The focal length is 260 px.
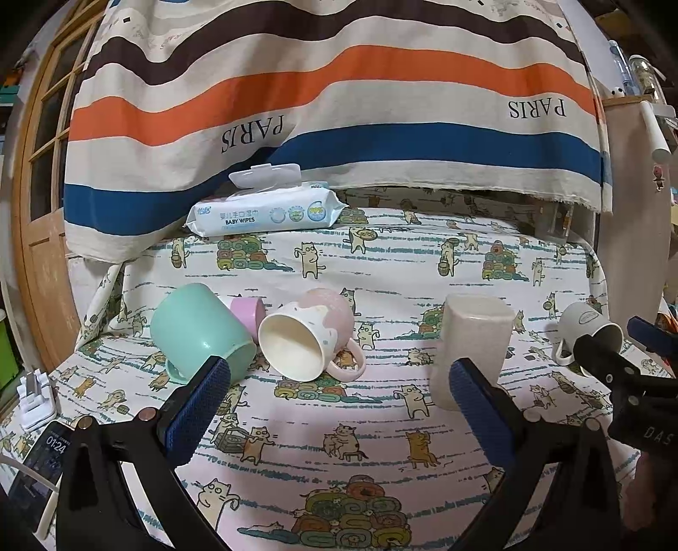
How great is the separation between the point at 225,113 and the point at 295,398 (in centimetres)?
34.7

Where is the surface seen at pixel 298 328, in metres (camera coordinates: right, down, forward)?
(-0.042, 0.049, 0.276)

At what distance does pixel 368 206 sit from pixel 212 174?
28.3 cm

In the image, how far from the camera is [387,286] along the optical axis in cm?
35.5

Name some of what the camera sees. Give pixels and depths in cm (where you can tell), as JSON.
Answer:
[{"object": "small lilac cup", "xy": [248, 307], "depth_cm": 31.4}, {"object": "phone", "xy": [38, 458]}, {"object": "white charger", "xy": [36, 399]}, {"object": "hanging striped cloth", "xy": [339, 106], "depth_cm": 32.0}, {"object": "pink mug", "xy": [312, 339]}, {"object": "mint cup", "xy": [195, 326], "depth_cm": 21.5}]

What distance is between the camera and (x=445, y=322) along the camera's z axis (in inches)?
8.62

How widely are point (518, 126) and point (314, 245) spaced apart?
16.46 inches

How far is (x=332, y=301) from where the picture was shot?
290mm

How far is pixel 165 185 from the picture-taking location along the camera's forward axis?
266mm

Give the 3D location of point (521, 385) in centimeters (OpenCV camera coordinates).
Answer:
(21.5, 12.0, 23.1)

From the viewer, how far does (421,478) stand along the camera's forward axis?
0.15 m

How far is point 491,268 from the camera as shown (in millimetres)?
353

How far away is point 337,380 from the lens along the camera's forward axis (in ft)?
0.89

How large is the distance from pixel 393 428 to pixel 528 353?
0.24 metres

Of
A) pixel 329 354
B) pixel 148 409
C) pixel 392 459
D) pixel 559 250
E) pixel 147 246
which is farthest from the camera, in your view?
pixel 559 250

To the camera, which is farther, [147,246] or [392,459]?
[147,246]

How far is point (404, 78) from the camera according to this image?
0.30 m

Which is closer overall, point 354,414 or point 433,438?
point 433,438
